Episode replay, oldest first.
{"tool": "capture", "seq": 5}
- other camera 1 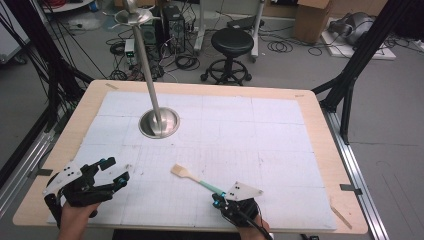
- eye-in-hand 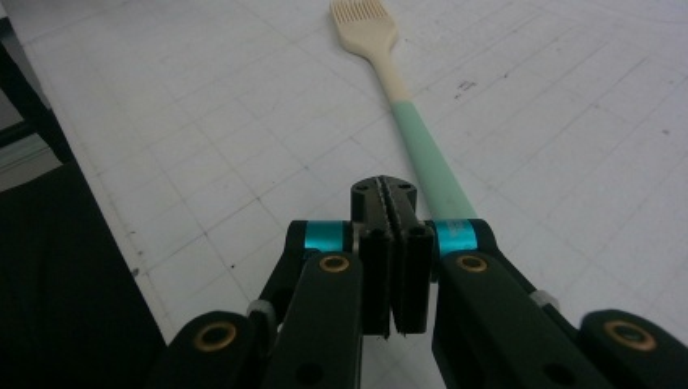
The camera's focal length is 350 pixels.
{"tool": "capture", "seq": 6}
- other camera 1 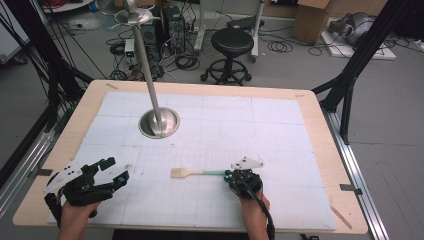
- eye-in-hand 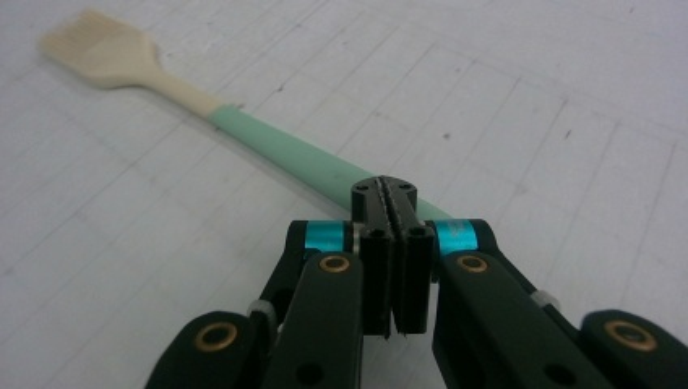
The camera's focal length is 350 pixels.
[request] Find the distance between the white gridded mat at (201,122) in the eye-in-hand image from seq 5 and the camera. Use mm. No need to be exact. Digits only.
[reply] 167
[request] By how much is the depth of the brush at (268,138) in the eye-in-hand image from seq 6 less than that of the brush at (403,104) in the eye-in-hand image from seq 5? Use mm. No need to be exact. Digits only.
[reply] 34
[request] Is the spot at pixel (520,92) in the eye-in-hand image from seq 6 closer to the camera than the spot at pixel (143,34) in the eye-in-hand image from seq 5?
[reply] Yes.
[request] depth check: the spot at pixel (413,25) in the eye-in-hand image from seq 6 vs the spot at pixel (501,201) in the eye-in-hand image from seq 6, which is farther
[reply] spot at pixel (413,25) in the eye-in-hand image from seq 6
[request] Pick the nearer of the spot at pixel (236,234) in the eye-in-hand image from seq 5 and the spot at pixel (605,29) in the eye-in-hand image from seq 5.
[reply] spot at pixel (236,234) in the eye-in-hand image from seq 5
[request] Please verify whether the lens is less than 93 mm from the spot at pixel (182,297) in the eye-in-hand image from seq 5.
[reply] No.
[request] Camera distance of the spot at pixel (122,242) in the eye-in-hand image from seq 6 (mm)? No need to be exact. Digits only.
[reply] 113
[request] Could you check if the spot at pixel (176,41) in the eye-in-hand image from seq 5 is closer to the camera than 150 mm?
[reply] No.
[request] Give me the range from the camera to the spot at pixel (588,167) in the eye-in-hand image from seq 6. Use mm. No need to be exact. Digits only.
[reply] 122
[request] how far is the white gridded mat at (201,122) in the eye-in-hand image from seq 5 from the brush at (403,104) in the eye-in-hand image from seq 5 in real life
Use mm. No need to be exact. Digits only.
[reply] 95
